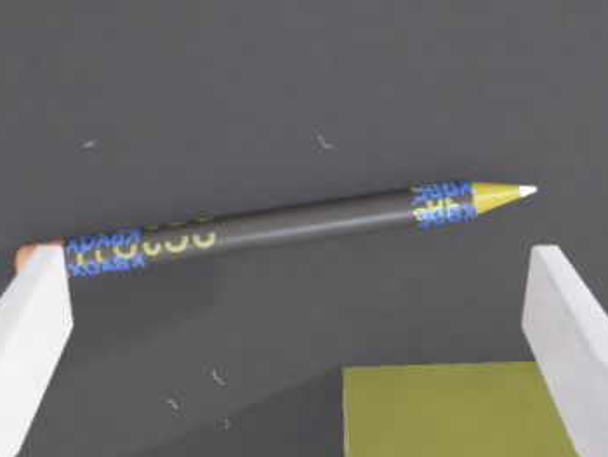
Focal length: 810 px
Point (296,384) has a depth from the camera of 20 cm.
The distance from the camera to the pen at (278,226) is 17 cm.
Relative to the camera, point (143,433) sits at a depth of 20 cm.
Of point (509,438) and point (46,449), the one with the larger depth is point (46,449).
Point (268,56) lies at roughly 16 cm from the camera.
